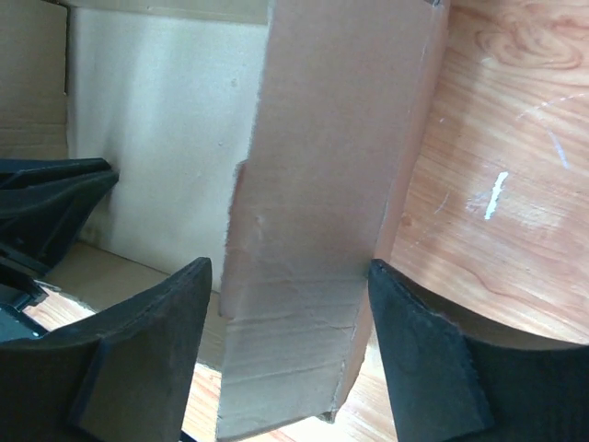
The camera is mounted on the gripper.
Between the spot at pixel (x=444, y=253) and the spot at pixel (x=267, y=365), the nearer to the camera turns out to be the spot at pixel (x=267, y=365).
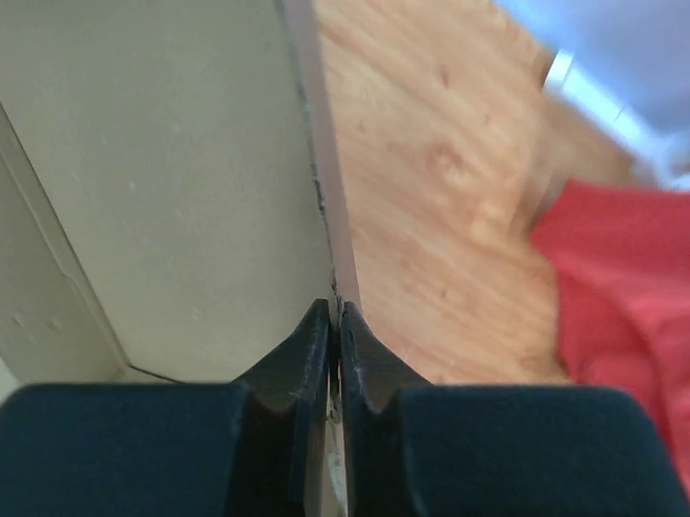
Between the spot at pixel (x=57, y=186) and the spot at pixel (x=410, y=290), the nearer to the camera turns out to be the spot at pixel (x=57, y=186).
